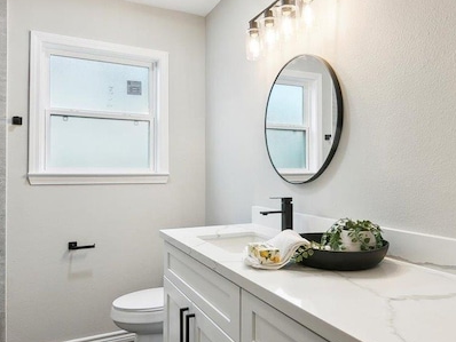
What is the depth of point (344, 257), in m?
1.11
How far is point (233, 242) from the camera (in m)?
1.85
